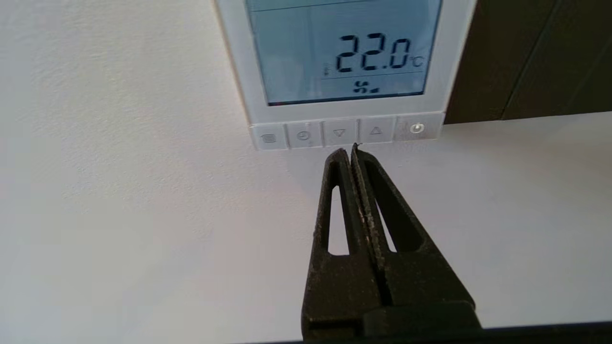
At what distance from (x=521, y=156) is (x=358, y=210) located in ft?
0.438

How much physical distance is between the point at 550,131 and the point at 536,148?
0.012m

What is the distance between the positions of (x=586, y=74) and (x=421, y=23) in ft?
0.272

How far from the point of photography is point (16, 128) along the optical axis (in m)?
0.155

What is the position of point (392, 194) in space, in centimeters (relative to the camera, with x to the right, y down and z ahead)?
(2.8, 0.7, 10.3)

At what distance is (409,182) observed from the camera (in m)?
0.188

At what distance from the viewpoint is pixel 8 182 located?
7.04 inches

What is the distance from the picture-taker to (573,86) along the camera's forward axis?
13.5cm

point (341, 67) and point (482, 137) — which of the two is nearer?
point (341, 67)

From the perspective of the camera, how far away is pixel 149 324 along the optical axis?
313mm

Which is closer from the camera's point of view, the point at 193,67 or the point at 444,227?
the point at 193,67

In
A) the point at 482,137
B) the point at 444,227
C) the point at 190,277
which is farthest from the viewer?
the point at 190,277

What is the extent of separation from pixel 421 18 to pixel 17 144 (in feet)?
0.669

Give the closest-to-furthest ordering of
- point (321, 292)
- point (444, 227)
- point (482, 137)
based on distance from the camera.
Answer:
point (321, 292) → point (482, 137) → point (444, 227)

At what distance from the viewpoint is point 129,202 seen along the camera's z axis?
0.634ft

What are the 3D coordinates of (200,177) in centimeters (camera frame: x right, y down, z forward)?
(-6.4, 0.2, 18.2)

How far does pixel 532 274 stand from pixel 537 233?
6.3cm

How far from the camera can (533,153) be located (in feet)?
0.572

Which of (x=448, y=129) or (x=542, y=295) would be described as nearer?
(x=448, y=129)

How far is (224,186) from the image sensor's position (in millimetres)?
187

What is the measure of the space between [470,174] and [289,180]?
0.355ft

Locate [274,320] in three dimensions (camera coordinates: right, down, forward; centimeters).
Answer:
(-3.5, 15.0, 31.4)

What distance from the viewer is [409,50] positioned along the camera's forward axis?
0.379ft
